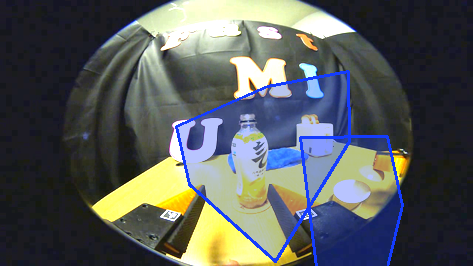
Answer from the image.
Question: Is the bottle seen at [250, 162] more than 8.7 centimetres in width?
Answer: no

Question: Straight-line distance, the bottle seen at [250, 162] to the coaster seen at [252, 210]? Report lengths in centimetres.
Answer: 12.4

